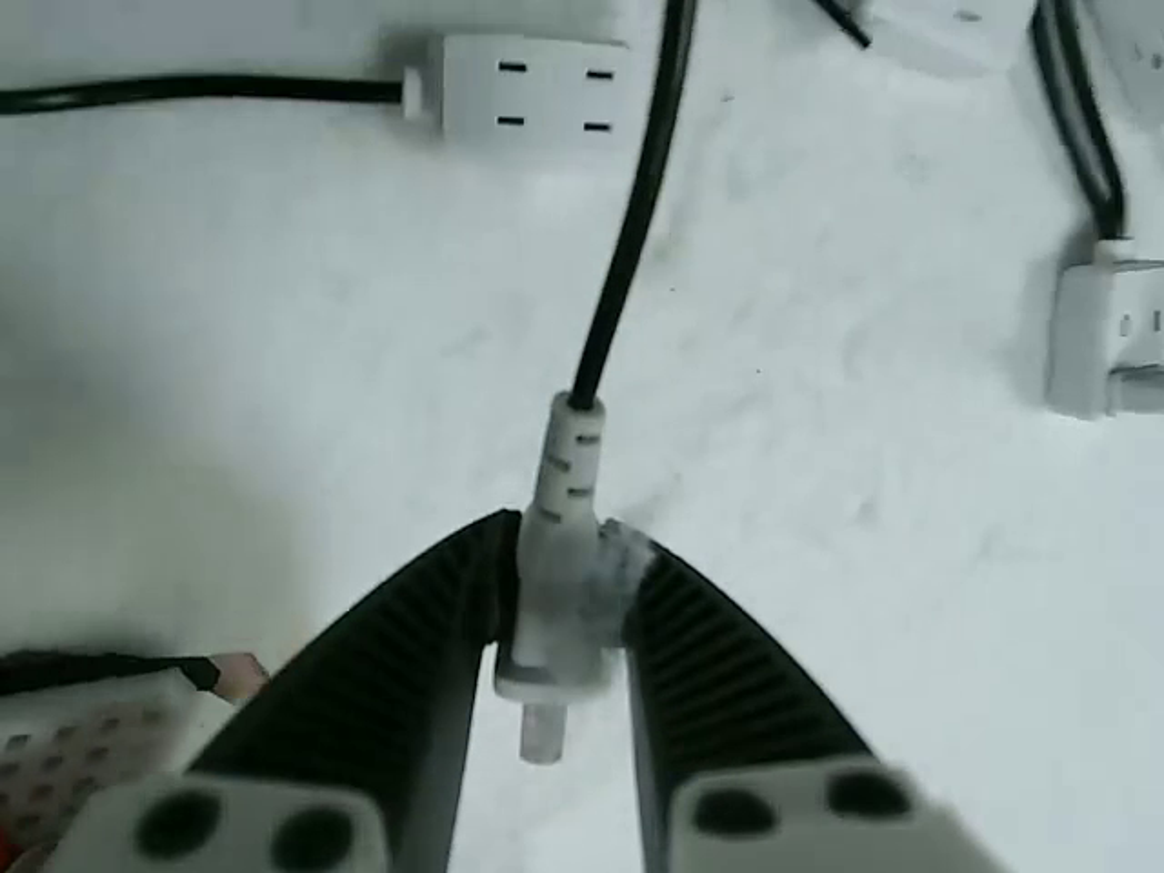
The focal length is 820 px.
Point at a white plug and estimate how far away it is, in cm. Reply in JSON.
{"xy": [943, 37], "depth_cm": 22.2}
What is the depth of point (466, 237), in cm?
22.4
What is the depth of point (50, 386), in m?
0.209
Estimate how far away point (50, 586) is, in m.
0.219
